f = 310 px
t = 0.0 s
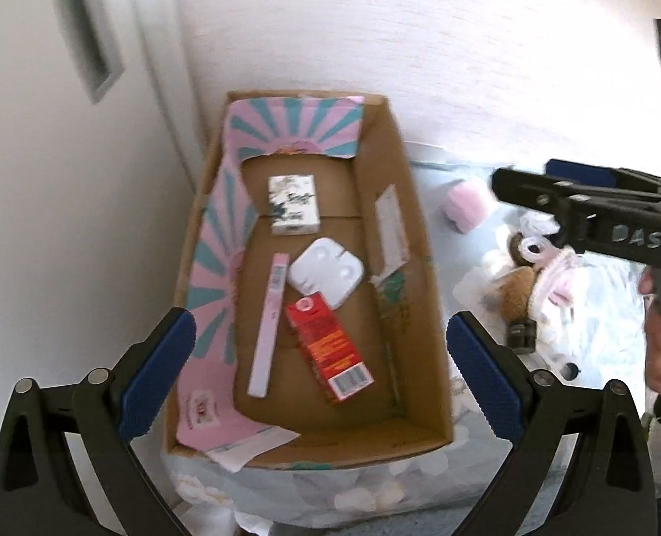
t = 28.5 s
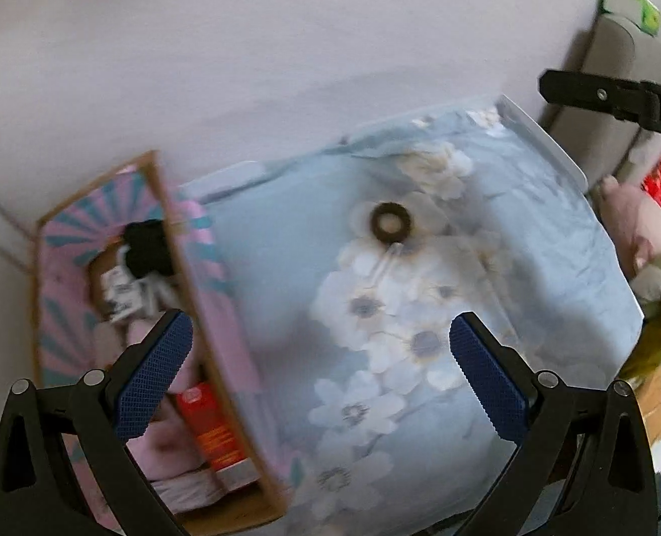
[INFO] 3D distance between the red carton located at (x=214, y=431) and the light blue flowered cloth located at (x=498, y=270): 34.7 centimetres
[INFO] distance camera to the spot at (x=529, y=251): 34.7 centimetres
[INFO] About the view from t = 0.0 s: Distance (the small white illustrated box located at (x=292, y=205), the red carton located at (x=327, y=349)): 17.6 centimetres
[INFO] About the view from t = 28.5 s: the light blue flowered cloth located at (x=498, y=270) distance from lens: 33.8 centimetres
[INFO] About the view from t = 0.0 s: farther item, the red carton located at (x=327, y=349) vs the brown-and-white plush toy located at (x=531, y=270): the brown-and-white plush toy
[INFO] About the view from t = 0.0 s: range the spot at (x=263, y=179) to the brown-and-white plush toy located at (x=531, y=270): 37.1 centimetres
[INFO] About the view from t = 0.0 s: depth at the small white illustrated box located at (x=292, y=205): 36.1 centimetres
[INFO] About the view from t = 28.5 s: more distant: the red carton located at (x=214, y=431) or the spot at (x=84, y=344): the spot at (x=84, y=344)
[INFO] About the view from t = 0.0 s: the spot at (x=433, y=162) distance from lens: 43.4 centimetres
